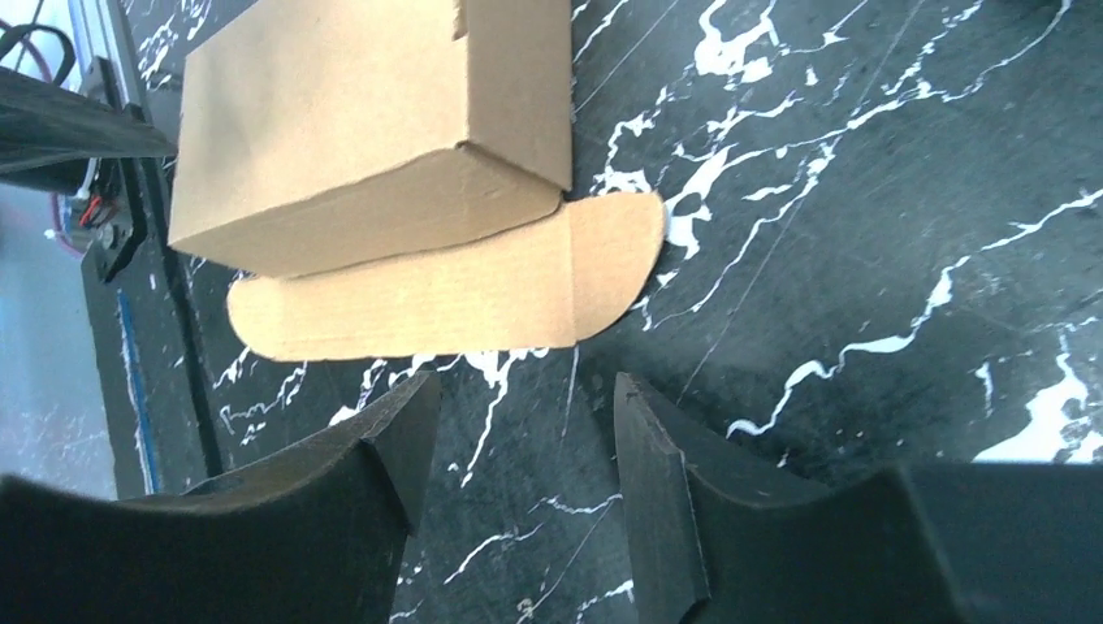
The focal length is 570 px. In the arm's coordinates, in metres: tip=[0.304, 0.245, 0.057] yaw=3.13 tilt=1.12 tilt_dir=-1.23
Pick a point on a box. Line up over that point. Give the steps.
Box: at (377, 120)
Spot straight below the gripper: (598, 385)
Gap right in the image ~ -0.043 m
Gap up in the image ~ 0.080 m
Image right, in the arm's axes = (cos(yaw), sin(yaw)) = (cos(3.13), sin(3.13)) = (-1.000, 0.012)
Image up, in the arm's axes = (-sin(yaw), cos(yaw)) = (-0.012, -1.000)
Move = gap right * image right + gap up * image up = -0.043 * (-1.000, 0.012) + 0.080 * (-0.012, -1.000) = (0.042, -0.081) m
New position = tip + move = (0.304, 0.245) + (0.042, -0.081) = (0.346, 0.164) m
Distance to move = sqrt(0.042**2 + (-0.081)**2) = 0.091 m
Lined up before moving (within 0.02 m)? 0.091 >= 0.02, so no
